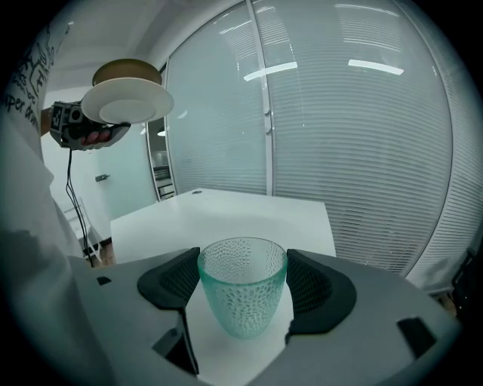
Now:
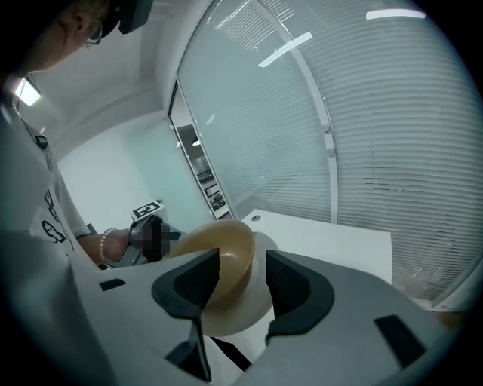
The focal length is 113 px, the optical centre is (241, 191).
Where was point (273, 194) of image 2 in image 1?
[217, 174]
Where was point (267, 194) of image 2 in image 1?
[212, 174]
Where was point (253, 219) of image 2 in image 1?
[194, 192]
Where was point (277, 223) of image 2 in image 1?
[214, 195]
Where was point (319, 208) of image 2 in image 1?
[256, 187]
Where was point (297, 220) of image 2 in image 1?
[234, 193]
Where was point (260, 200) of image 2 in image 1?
[205, 182]
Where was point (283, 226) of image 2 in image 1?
[219, 196]
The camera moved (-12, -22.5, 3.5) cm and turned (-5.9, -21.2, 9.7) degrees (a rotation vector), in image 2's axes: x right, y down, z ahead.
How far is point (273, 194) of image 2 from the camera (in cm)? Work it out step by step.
Same point in image 1: (217, 174)
Lens distortion: small
Corrected for the turn = (217, 174) rotated by (5.9, 21.2, -9.7) degrees = (256, 163)
Shift in y = 163 − 194 = -31 px
Pixels from centre = 163 − 191 = -28 px
Depth = (focal length × move down − pixels from centre × move ahead) ÷ shift = (113 × (-22.5) − (-28) × 3.5) ÷ (-31) = (-2542.5 − (-98)) ÷ (-31) = -2444.5 ÷ (-31) = 78.9 cm
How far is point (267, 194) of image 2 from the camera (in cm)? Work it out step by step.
Same point in image 1: (212, 174)
Lens distortion: small
Corrected for the turn = (212, 174) rotated by (5.9, 21.2, -9.7) degrees = (251, 164)
Shift in y = 164 − 194 = -30 px
Pixels from centre = 164 − 191 = -27 px
Depth = (focal length × move down − pixels from centre × move ahead) ÷ shift = (113 × (-22.5) − (-27) × 3.5) ÷ (-30) = (-2542.5 − (-94.5)) ÷ (-30) = -2448 ÷ (-30) = 81.6 cm
